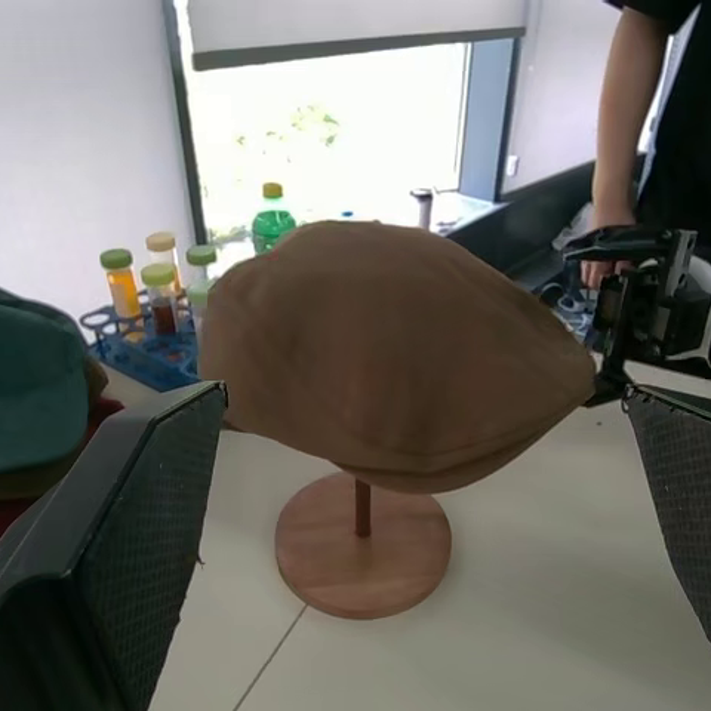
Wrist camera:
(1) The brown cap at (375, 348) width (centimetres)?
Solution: 14.0
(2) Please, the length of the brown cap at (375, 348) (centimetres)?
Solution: 19.9
